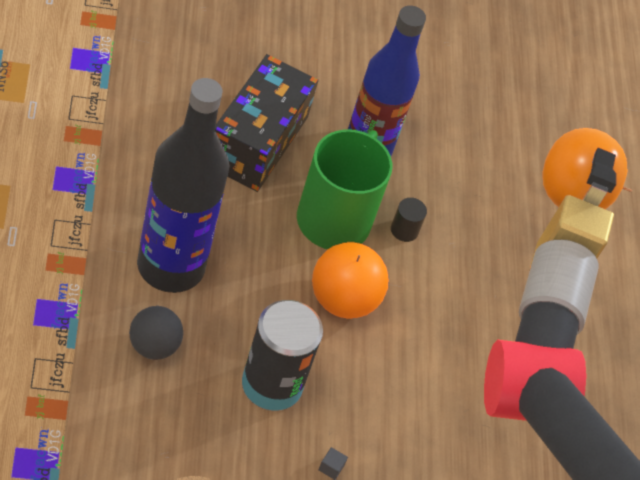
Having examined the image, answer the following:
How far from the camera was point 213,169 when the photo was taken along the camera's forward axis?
167.3cm

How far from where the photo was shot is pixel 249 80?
6.317 feet

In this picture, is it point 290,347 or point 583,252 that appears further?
point 290,347

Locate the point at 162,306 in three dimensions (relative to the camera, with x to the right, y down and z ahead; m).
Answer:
(-0.166, 0.070, 1.762)

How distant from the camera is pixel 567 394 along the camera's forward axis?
1.365 metres

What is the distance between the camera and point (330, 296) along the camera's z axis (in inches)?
70.95

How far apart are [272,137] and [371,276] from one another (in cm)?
20.7

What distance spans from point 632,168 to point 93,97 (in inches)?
51.53

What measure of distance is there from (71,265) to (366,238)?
105.8 cm

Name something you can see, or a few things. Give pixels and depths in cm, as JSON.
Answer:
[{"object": "bottle", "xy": [185, 196], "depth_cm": 168.3}]

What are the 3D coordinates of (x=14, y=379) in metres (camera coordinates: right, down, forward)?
(-0.495, 0.226, 2.716)

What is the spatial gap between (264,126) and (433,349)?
31.5cm

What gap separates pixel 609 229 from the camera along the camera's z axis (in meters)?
1.502

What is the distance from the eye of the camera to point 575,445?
130.9 centimetres

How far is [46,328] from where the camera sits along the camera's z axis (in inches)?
109.47

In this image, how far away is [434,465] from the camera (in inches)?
69.50

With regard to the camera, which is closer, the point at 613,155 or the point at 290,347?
the point at 613,155

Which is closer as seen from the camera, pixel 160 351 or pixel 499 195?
pixel 160 351
